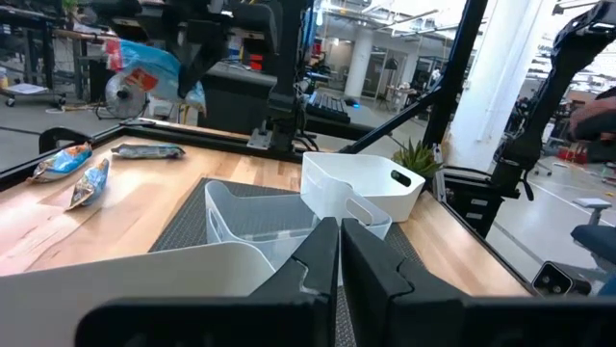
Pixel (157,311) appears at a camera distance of 3.4 cm.
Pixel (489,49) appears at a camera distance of 303.7 cm.
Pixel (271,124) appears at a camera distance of 81.6 cm.
